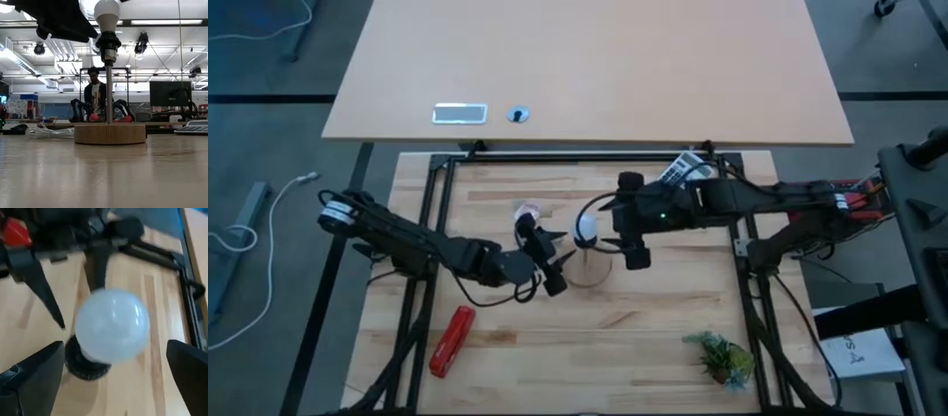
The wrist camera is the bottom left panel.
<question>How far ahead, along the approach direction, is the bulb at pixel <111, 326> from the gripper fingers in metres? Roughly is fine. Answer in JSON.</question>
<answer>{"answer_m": 0.03}</answer>
